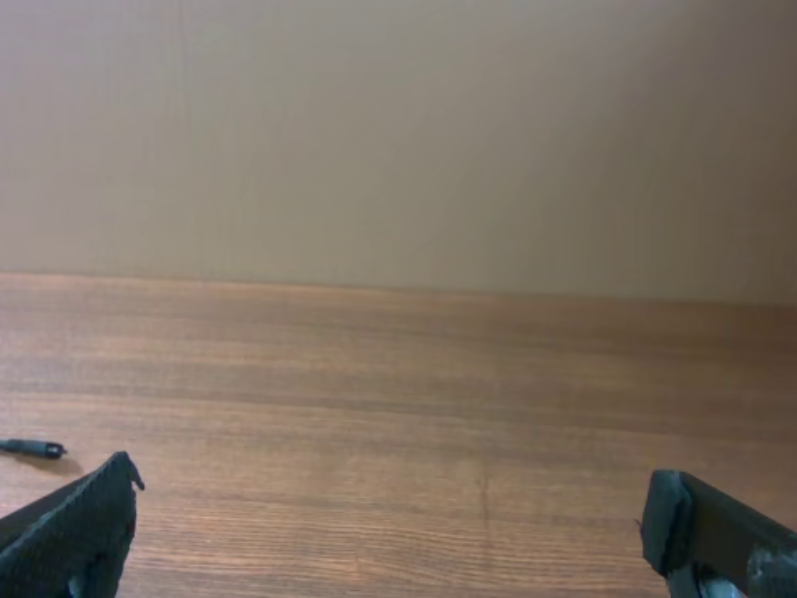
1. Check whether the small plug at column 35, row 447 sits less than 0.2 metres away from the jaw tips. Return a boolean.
False
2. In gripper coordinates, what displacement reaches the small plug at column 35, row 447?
Left: 0.243 metres, down: 0.168 metres and forward: 0.208 metres
